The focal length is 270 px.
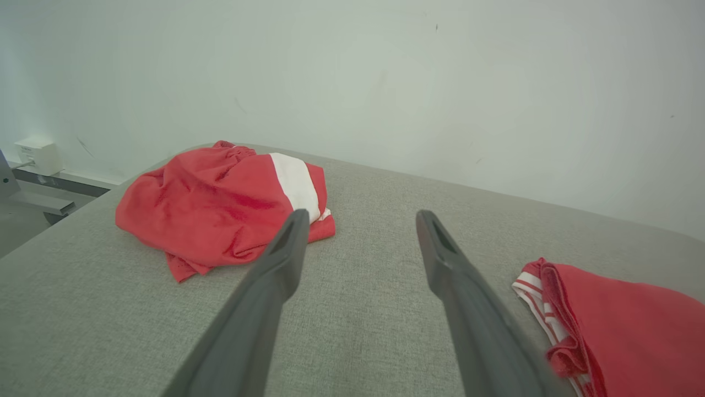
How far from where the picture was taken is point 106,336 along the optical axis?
0.568 ft

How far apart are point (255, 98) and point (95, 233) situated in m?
0.443

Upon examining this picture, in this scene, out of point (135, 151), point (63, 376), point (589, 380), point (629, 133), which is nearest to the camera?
point (63, 376)

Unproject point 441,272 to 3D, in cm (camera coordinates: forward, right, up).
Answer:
(8.2, 2.8, -1.9)

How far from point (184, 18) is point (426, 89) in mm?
525

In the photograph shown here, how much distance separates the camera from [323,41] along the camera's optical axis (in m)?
0.534

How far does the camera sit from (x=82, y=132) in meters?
0.665

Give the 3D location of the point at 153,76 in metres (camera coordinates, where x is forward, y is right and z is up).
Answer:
(0.588, -0.451, 0.301)

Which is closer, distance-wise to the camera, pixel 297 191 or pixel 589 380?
pixel 589 380

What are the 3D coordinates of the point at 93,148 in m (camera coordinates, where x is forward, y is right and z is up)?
(0.683, -0.689, 0.163)

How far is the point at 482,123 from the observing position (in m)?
0.583

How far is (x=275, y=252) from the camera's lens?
0.086 metres

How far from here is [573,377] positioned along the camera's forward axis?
0.608 ft

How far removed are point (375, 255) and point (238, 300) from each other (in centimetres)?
20.4

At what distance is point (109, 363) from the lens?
0.161 metres

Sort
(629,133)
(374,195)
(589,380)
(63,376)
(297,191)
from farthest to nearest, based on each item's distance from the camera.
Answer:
1. (629,133)
2. (374,195)
3. (297,191)
4. (589,380)
5. (63,376)

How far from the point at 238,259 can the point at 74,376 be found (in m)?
0.120

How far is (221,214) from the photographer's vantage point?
0.803 ft

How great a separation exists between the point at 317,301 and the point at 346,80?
0.495 meters

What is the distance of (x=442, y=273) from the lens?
8.2 centimetres

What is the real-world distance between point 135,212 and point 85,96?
66.2 centimetres

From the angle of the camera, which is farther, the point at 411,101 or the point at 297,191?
the point at 411,101

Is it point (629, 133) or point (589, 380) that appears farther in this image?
point (629, 133)
